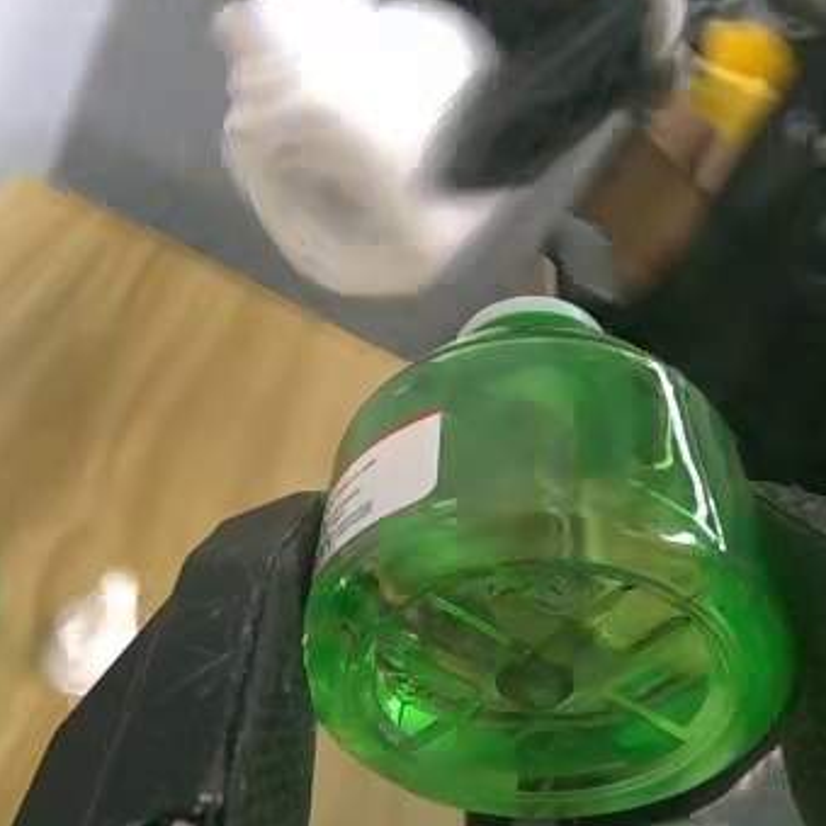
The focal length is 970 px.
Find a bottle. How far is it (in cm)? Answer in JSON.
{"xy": [545, 635], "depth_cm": 8.1}
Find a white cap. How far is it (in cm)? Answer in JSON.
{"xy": [98, 628], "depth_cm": 32.3}
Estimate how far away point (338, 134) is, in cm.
18.1
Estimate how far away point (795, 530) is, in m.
0.082
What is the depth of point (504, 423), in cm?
8.6
